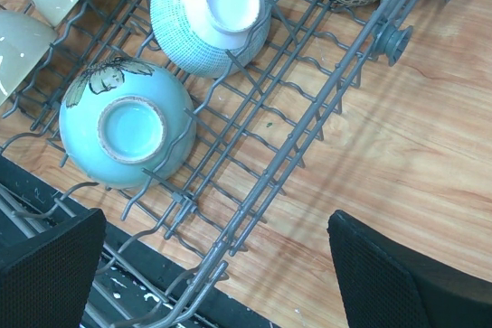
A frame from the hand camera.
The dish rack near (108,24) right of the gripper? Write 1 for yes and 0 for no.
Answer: 0
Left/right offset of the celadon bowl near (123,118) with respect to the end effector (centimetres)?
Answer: Something like 7.7 centimetres to the left.
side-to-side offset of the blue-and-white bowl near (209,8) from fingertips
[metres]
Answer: Best guess: 0.012 metres to the left.
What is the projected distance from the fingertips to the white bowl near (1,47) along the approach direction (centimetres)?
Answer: 24.4 centimetres along the approach axis.
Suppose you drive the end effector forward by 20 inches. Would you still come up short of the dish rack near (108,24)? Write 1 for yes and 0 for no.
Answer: 0
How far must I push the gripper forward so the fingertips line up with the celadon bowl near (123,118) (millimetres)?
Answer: 140 millimetres more.
